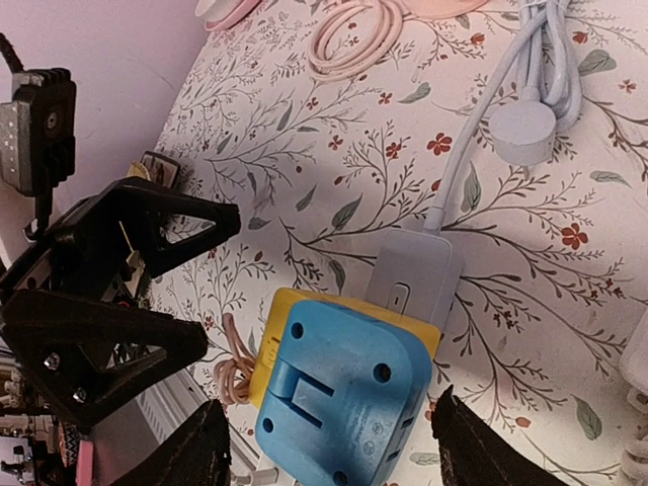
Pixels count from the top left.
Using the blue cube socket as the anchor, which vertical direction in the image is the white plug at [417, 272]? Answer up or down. up
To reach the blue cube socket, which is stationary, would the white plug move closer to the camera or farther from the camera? closer
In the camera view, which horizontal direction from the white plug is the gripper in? left
